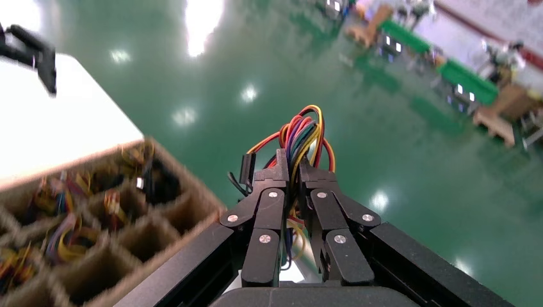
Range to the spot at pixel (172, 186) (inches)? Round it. 24 inches
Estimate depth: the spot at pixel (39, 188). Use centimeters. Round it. 49 centimeters
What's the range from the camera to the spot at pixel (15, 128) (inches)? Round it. 32 inches
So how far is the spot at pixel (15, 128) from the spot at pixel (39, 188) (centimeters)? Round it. 49 centimeters
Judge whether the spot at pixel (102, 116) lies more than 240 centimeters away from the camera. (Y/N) N
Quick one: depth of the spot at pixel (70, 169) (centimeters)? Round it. 53 centimeters
